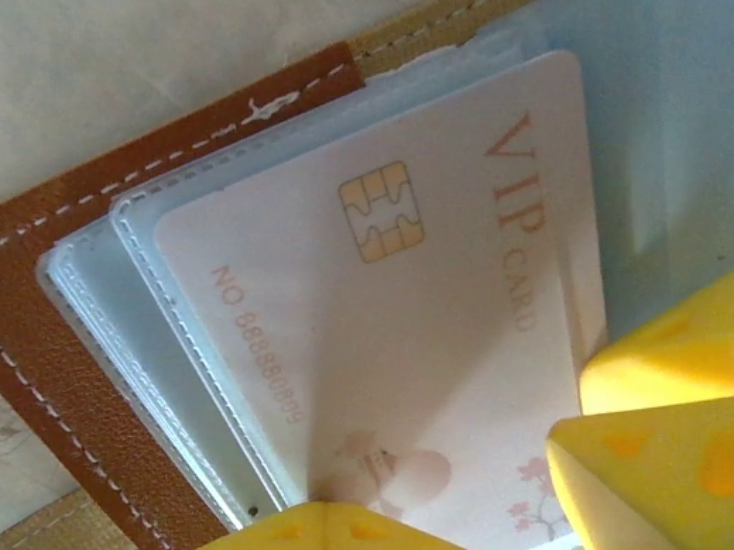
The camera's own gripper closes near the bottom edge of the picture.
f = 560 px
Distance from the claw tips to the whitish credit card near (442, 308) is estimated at 4.4cm.
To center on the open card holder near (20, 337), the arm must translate left.
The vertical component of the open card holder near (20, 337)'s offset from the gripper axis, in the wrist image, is 3.9cm up.
